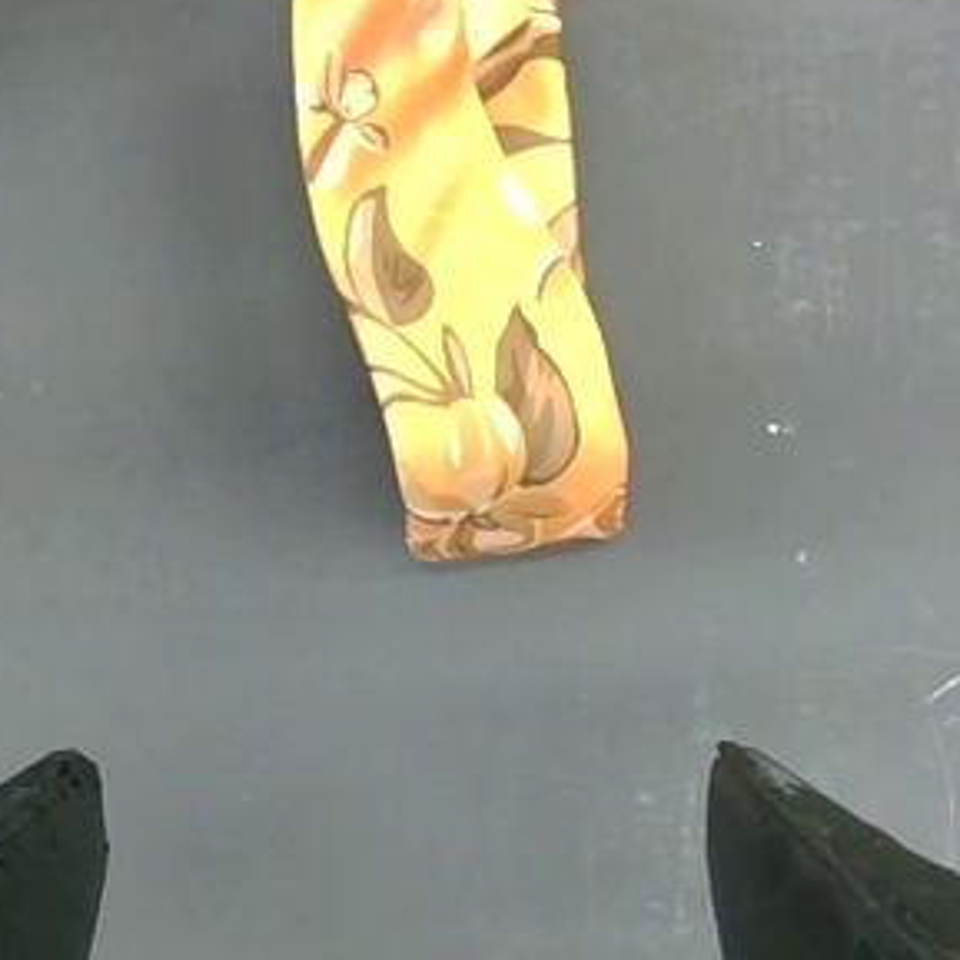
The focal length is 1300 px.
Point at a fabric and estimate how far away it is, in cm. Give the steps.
Position in the image: (430, 68)
Opposite edges: (311, 200), (574, 165)
Size in the image = sqrt((574 - 311)^2 + (200 - 165)^2) = 265 px
Real size ≈ 4.1 cm
Distance = focal length * real size / size in the image = 1300 * 4.1 / 265 = 20.1 cm
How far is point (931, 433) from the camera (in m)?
0.202
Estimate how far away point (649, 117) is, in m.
0.198
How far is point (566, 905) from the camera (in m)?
0.235
